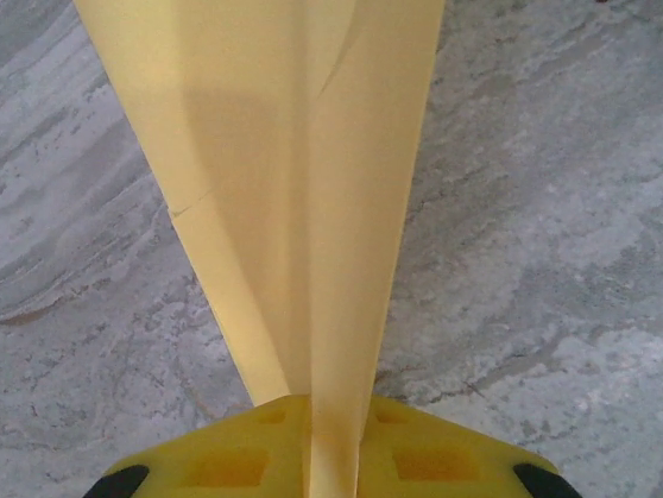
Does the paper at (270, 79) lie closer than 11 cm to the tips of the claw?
yes
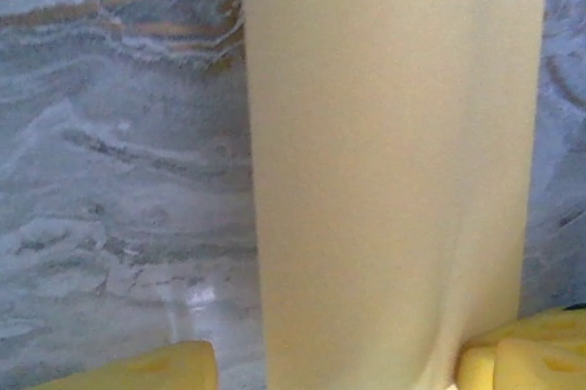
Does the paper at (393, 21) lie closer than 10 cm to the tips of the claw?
yes
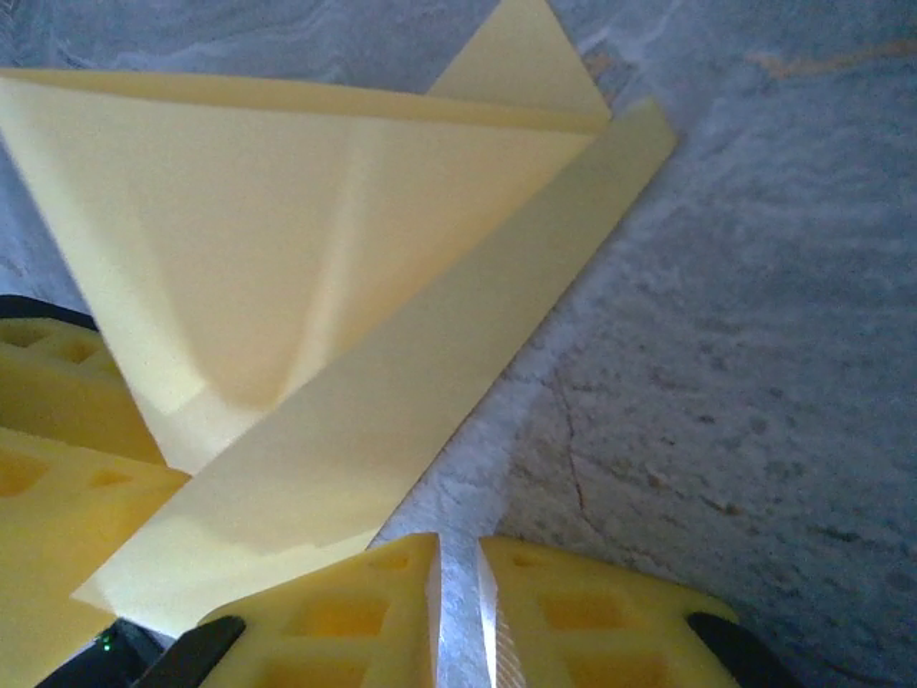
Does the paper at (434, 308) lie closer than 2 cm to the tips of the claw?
no
